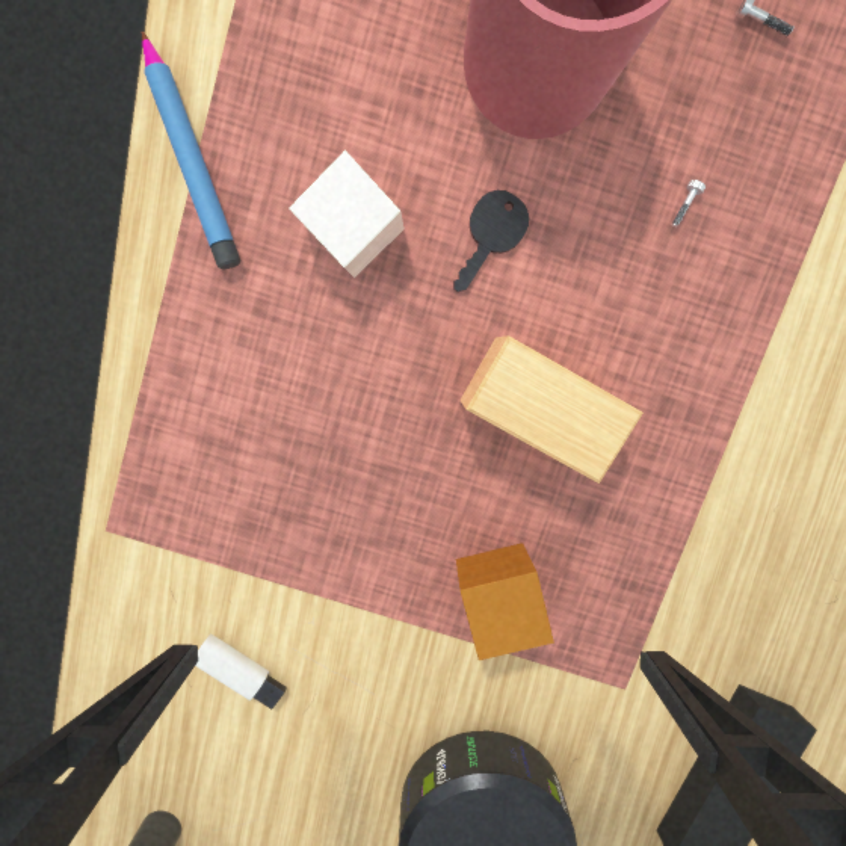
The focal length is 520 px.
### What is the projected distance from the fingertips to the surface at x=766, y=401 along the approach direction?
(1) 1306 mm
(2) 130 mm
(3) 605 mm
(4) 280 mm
(2) 130 mm

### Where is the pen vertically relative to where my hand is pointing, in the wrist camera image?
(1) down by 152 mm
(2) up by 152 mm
(2) up by 152 mm

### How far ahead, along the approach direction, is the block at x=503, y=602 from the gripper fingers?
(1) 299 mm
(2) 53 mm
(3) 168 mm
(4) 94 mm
(4) 94 mm

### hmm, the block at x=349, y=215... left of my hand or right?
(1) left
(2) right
(1) left

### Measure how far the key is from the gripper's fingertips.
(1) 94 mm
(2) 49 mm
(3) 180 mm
(3) 180 mm

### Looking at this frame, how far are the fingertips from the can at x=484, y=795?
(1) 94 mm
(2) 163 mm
(2) 163 mm

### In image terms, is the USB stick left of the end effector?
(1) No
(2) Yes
(2) Yes

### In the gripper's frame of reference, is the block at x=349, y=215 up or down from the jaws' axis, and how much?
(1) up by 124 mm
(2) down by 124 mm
(1) up by 124 mm

